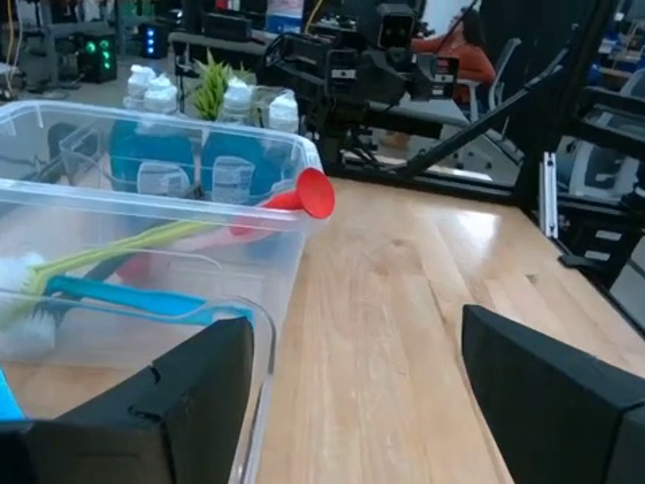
does pixel (402, 51) sit further than 300 mm away from the lens
(yes/no)
yes
So how far is pixel (218, 54) from pixel (367, 438)?
~1060 mm
Estimate depth: pixel (188, 409).
~67 mm
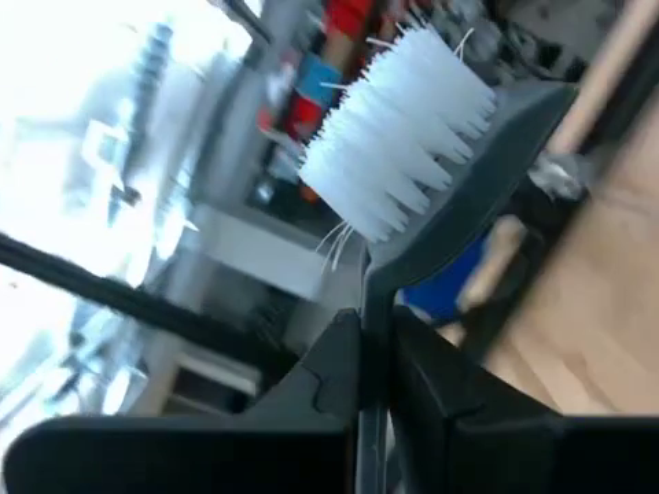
does pixel (62, 217) sit further than 2000 mm away from the lens
(yes/no)
yes
So how far is pixel (570, 332) from pixel (357, 313)?
~497 mm
Estimate depth: pixel (555, 98).
~85 mm
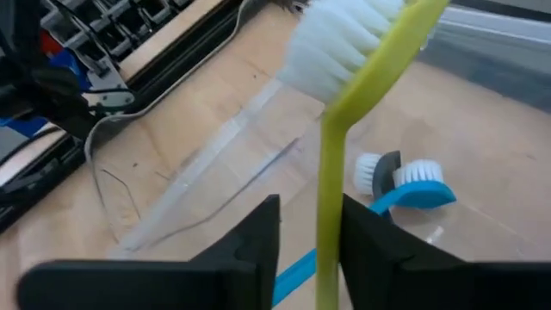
does pixel (358, 19) sit further than 100 mm away from the lens
(yes/no)
no
So how far is pixel (162, 100) from pixel (365, 235)?
~434 mm
Estimate depth: pixel (536, 65).
~253 mm
